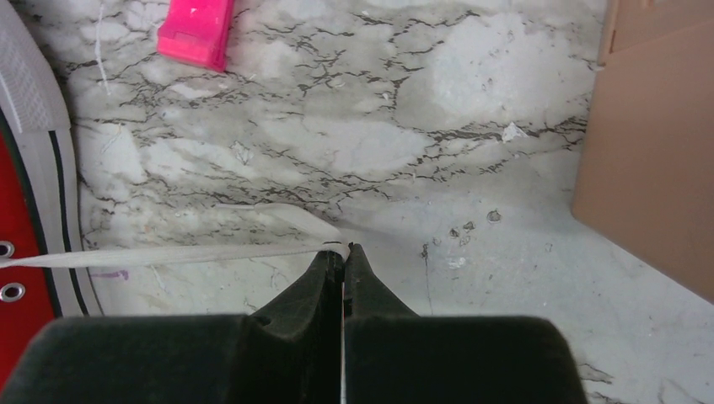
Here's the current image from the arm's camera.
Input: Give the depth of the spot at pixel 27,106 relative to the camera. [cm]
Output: 15.7 cm
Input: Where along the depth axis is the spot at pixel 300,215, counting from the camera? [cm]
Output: 17.8 cm
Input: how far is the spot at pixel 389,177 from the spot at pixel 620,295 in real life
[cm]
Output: 11.9 cm
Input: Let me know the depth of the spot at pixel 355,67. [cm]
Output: 16.0 cm
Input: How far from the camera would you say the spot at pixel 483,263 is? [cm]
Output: 17.1 cm
